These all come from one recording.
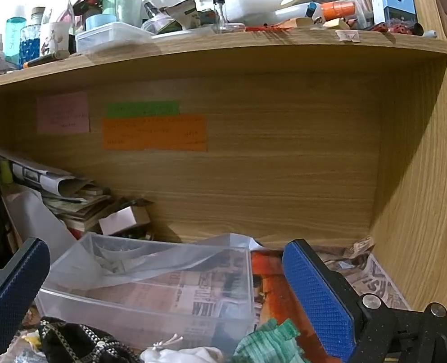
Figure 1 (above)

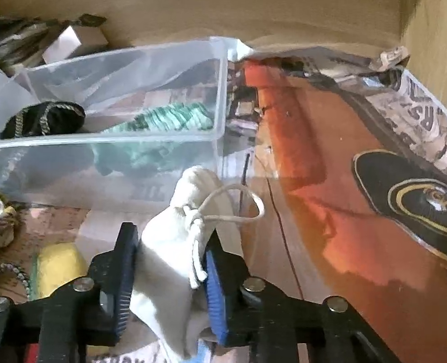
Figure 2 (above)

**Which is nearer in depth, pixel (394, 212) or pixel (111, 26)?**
pixel (394, 212)

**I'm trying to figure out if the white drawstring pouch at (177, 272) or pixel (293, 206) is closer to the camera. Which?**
the white drawstring pouch at (177, 272)

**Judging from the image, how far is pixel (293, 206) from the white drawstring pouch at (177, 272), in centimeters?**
11.1 cm

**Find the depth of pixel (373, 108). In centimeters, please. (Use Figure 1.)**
42.3 cm

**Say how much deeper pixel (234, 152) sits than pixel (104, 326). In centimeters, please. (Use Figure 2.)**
17.6 cm

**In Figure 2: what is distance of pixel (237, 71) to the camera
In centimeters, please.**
34.7 cm

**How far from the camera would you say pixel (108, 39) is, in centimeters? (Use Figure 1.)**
22.6 cm

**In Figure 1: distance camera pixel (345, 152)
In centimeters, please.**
45.2 cm

